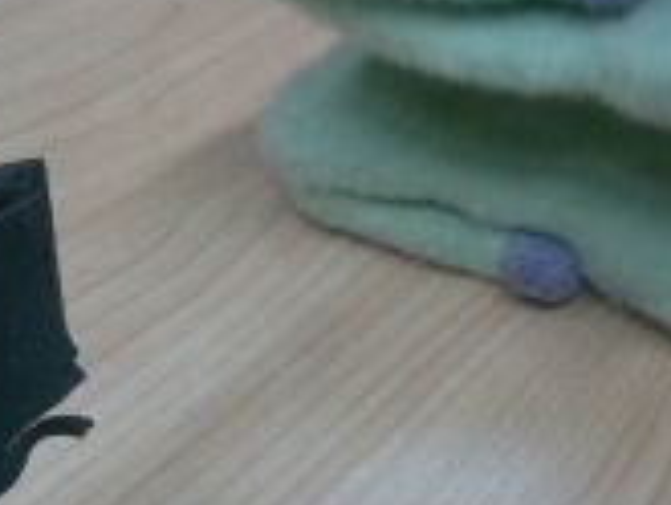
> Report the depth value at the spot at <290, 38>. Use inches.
10.4
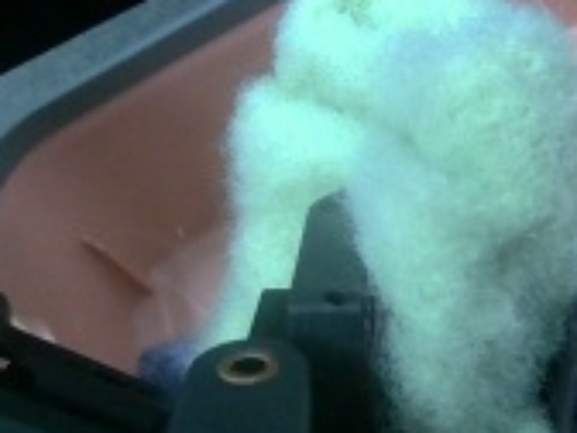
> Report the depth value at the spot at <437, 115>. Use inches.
2.7
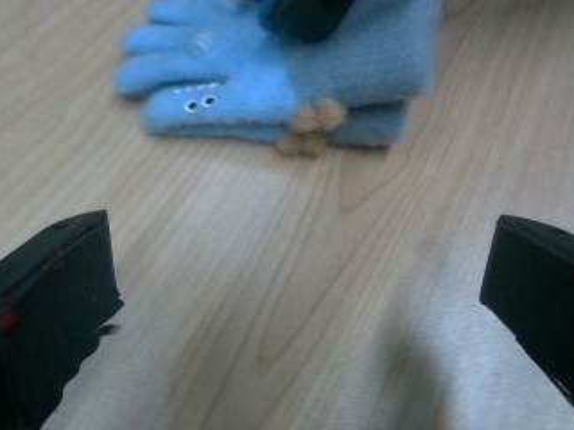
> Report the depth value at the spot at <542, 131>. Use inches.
6.3
